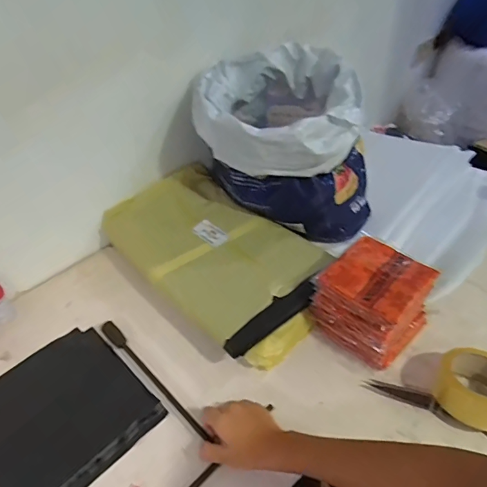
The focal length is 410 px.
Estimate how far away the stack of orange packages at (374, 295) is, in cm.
64.8
